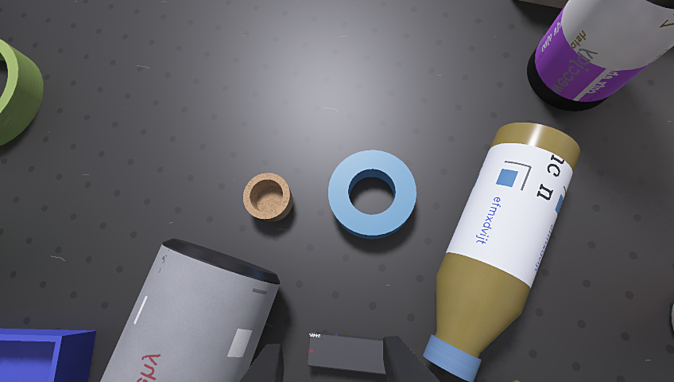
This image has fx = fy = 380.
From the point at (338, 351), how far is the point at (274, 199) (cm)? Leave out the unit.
11

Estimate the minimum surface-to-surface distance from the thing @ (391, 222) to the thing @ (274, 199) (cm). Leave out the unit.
3

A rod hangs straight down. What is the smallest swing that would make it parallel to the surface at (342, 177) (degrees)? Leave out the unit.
90

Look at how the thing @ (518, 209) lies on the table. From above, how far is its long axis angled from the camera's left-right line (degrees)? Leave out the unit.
64

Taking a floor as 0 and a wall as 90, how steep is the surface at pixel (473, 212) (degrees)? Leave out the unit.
60

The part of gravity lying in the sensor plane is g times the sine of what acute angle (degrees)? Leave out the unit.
15

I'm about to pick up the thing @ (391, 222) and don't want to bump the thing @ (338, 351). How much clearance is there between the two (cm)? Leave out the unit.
6

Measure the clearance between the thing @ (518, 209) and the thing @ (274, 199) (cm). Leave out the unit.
11

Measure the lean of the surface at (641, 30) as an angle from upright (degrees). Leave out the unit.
0

